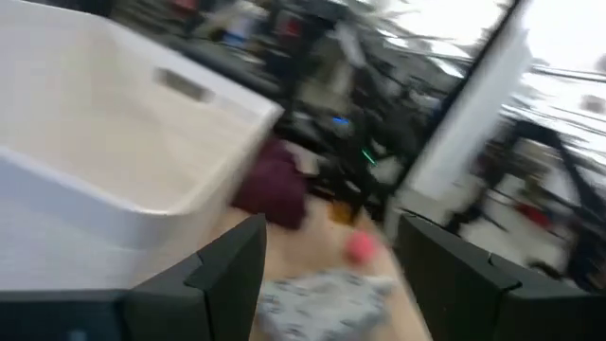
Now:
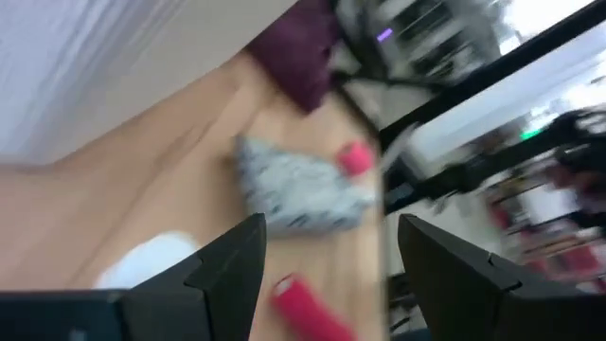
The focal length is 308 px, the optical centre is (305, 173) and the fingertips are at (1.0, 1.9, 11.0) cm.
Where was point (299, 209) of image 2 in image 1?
[324, 330]
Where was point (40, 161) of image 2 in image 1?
out of view
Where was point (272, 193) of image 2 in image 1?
[293, 327]
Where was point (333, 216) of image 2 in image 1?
[361, 317]
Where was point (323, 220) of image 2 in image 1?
[352, 327]
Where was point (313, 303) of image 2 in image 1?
out of view
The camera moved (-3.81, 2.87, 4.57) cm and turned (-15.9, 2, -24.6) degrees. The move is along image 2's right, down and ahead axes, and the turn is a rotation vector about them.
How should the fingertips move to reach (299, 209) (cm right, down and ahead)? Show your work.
Match in image 1: (324, 330)
Lens distortion: small
Without the rotation = (324, 330) rotated by (15.9, -2, 24.6) degrees = (268, 228)
Disparity in x = 268 - 299 = -31 px
Pixels from centre = 268 - 305 = -37 px
Depth = (focal length × move right - pixels from centre × move ahead) / disparity = (308 × (-3.81) - (-37) × 4.57) / (-31) = (-1173.48 - (-169.09)) / (-31) = -1004.39 / (-31) = 32.4 cm
Right of the camera = (x - centre x) × depth / focal length = (299 - 305) × 32.4 / 308 = -0.6 cm
Down from the camera = (y - centre y) × depth / focal length = (209 - 173) × 32.4 / 308 = 3.8 cm
Offset = (right, down, depth) - fingertips = (-0.6, 3.8, 32.4) - (1.0, 1.9, 11.0) = (-1.6, 1.9, 21.4) cm
Would the fingertips close on that exact spot? no
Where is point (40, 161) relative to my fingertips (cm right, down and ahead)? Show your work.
Match in image 1: out of view, so can't triangulate
Estimated depth ≈ 19.1 cm
Right of the camera ≈ -16.7 cm
Down from the camera ≈ -0.8 cm
Offset = (right, down, depth) - fingertips = (-16.7, -0.8, 19.1) - (1.0, 1.9, 11.0) = (-17.7, -2.7, 8.1) cm
Would the fingertips close on that exact spot? no
